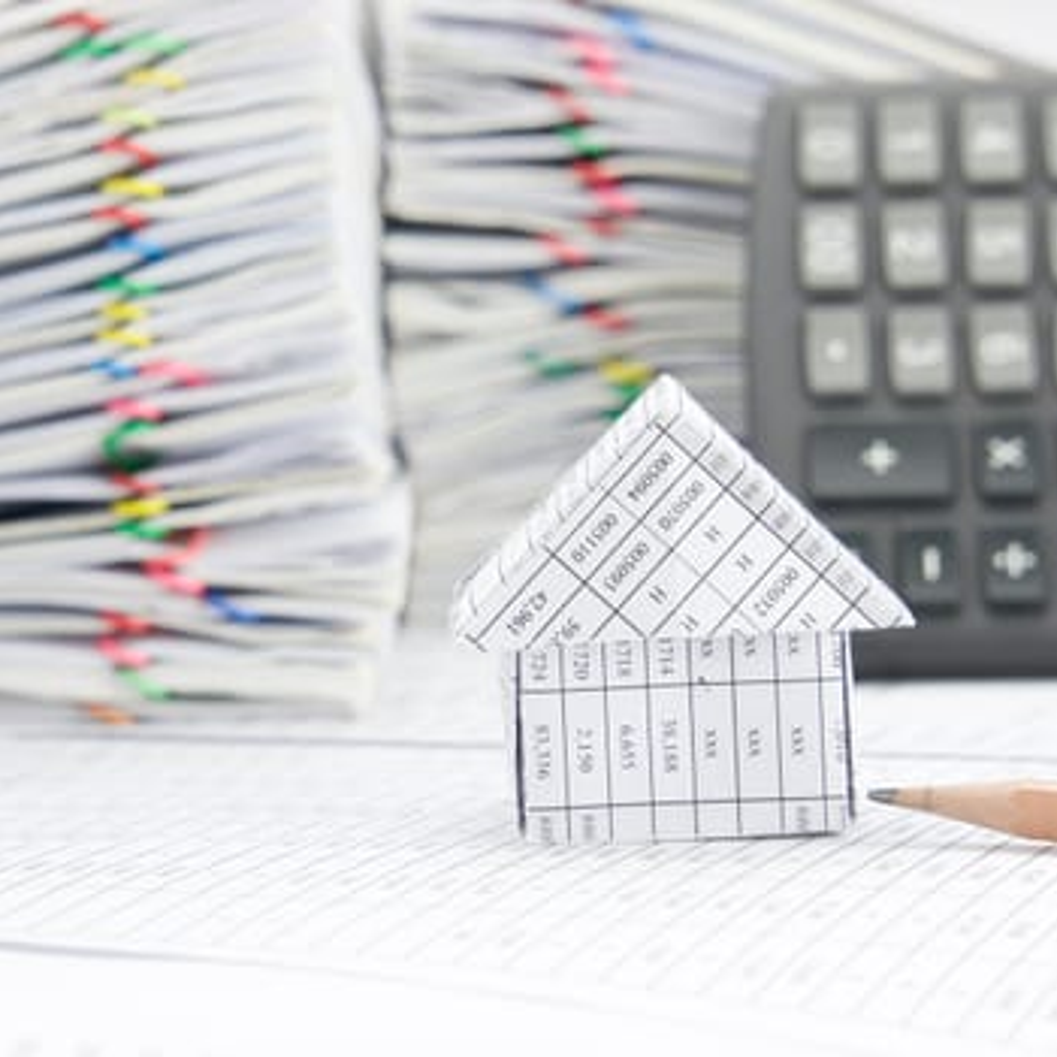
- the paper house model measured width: 0.053 m
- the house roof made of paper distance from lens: 0.382 m
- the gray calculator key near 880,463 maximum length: 0.022 m
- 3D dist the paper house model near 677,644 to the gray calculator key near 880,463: 0.113 m
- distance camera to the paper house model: 0.388 m
